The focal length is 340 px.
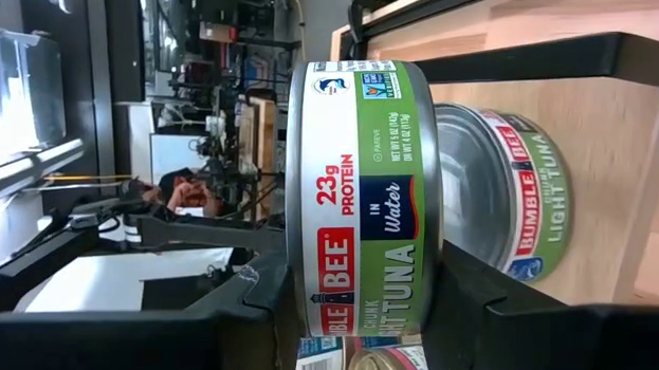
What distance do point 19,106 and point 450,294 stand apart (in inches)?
167.82

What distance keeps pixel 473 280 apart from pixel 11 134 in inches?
163.72

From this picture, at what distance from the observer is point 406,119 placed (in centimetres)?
7.7

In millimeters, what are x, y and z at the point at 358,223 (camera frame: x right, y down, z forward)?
(6, 8, 72)

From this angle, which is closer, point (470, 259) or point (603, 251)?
point (470, 259)

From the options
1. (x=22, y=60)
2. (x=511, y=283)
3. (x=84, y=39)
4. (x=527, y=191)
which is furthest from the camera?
(x=84, y=39)

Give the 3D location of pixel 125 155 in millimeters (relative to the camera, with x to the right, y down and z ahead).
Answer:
(-2468, -352, 4112)

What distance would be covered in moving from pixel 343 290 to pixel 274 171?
5.517ft

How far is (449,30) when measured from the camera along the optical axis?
0.408 metres

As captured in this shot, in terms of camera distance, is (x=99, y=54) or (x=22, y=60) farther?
(x=99, y=54)

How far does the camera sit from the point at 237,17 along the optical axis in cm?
412.3

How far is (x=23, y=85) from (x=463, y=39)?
4.135 meters

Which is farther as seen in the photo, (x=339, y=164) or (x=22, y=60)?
(x=22, y=60)

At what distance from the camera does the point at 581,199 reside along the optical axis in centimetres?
12.6

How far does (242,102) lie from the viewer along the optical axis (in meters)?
2.223

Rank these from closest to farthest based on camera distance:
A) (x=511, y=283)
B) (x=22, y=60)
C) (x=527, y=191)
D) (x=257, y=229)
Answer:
1. (x=511, y=283)
2. (x=527, y=191)
3. (x=257, y=229)
4. (x=22, y=60)

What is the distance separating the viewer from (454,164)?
0.146 meters

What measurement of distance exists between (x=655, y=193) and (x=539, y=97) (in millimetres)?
54

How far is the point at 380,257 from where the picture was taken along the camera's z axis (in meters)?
0.074

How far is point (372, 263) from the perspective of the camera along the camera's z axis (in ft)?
0.243

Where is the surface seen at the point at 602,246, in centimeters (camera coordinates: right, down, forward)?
(9.5, 2.2, 12.0)

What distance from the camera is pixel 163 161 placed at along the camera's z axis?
4.031 meters

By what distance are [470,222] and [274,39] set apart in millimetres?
4665
